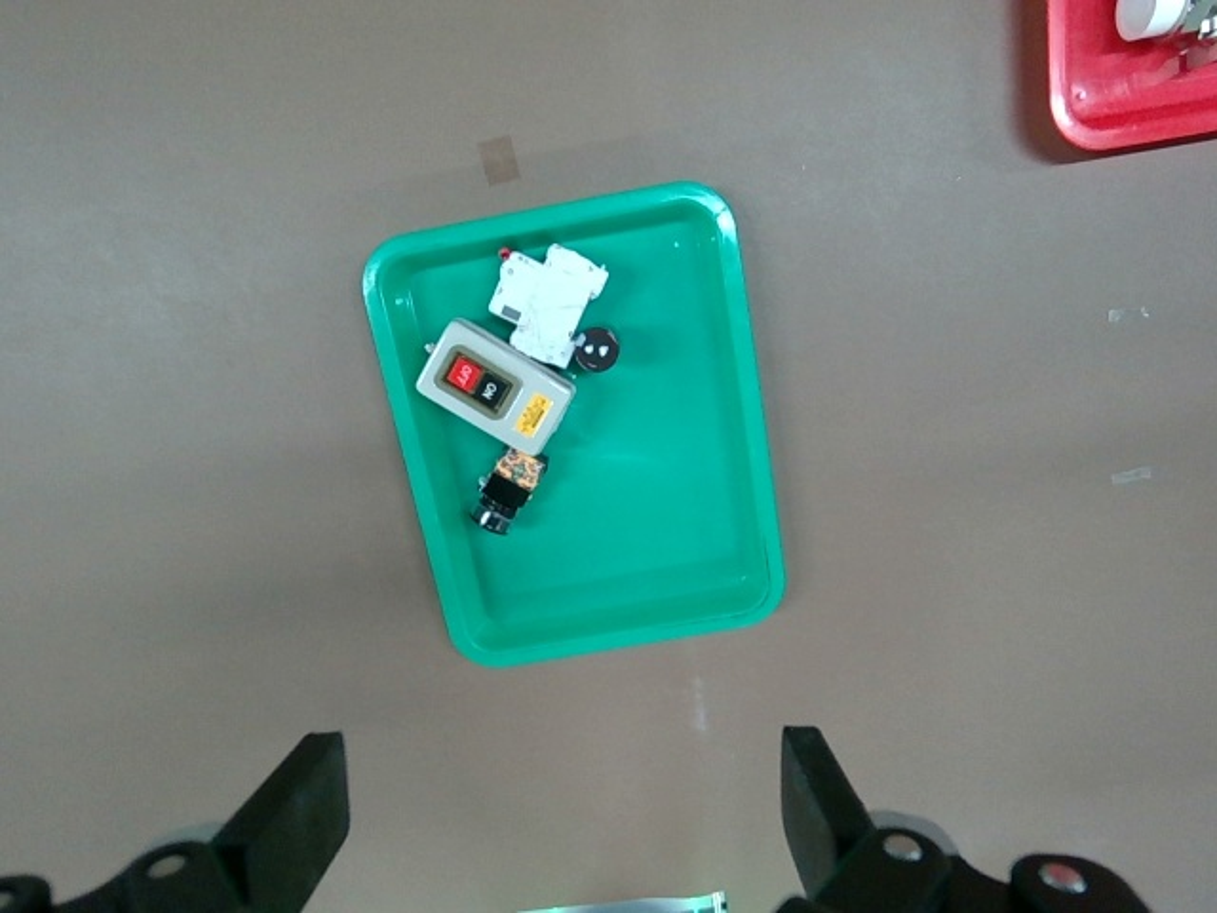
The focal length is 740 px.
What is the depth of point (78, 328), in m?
0.544
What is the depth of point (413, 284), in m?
0.535
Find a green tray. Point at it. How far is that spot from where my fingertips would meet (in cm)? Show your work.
Where the fingertips would meet: at (568, 743), depth ≈ 16.4 cm
Green tray: at (628, 573), depth ≈ 59.1 cm
Ahead = object depth - fingertip depth = 59.1 - 16.4 = 42.7 cm
Right of the fingertips ≈ 2.1 cm
Down from the fingertips ≈ 2.5 cm
Total distance = sqrt(ahead^2 + right^2 + down^2) = sqrt(42.7^2 + 2.1^2 + 2.5^2) = 42.8 cm
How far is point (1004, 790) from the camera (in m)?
0.642
